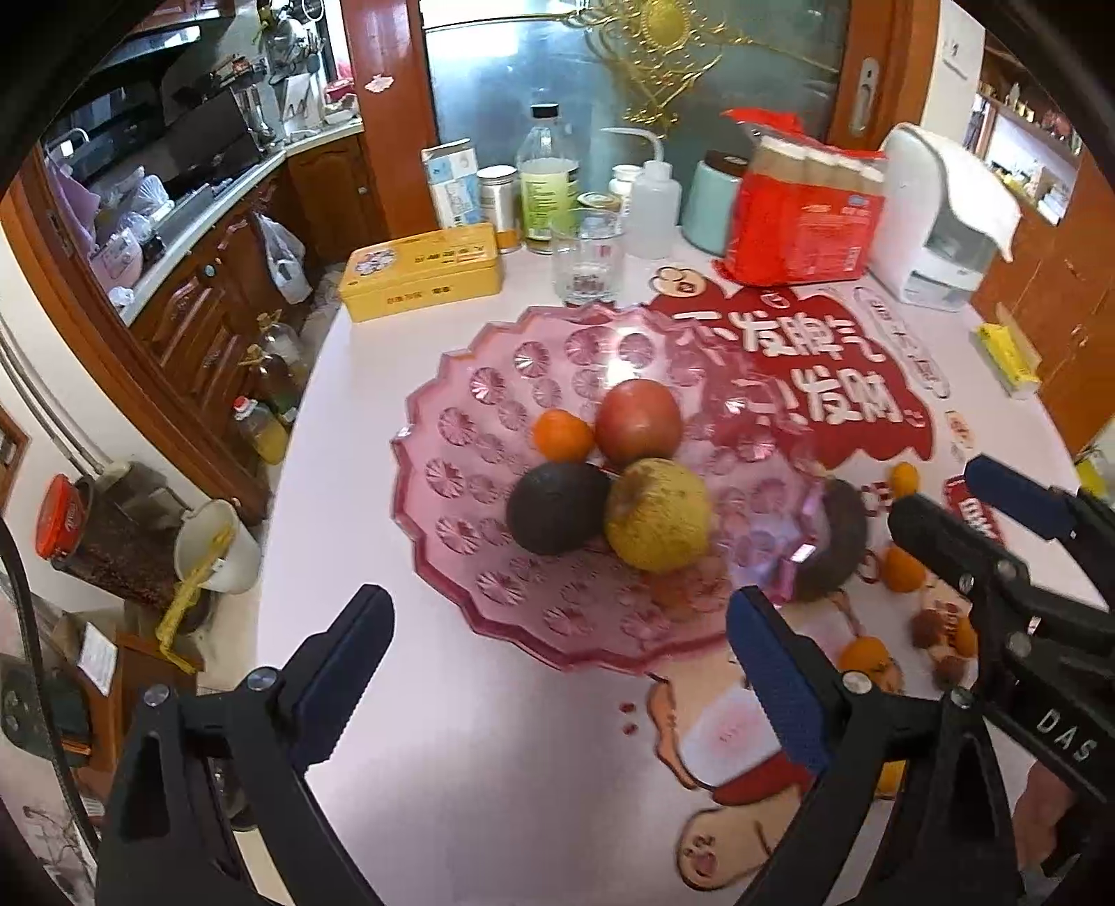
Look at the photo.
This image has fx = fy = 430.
[request] Width across the yellow pear, please. Use a full sentence.
[reply] Side to side, the width of the yellow pear is about 0.068 m.
[request] Which lies at the greater depth: the yellow pear or the small orange? Use a full sentence.
[reply] In this photo, of the yellow pear and the small orange, the more distant one is the small orange.
[request] Determine whether the dark avocado is wider than 0.03 m. Answer yes or no.
[reply] Yes
[request] what depth is the yellow tin at
Use a full sentence.
[reply] Judging by eye, the yellow tin is 0.419 m from the camera.
[request] Between the yellow pear at [659, 514] and the red package at [801, 208], how far is it? Use a full sentence.
[reply] The distance of the red package from the yellow pear is about 0.423 m.
[request] Now determine: the red apple or the red package, which is farther from the camera? Use a full sentence.
[reply] Comparing how far the red apple and the red package are from the camera, the farther is the red package.
[request] Estimate how far from the lens the dark avocado is. Use a full sentence.
[reply] Along the camera's viewing axis, the dark avocado is 0.248 m out.
